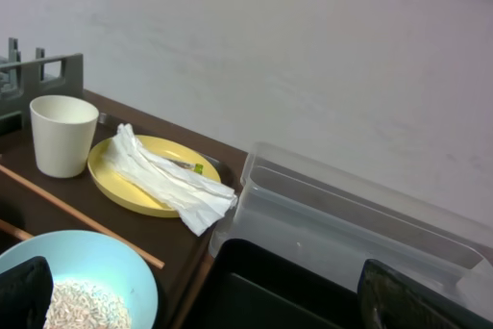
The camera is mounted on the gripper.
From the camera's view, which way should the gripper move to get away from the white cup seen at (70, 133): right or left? Right.
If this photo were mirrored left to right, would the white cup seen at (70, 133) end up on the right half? Yes.
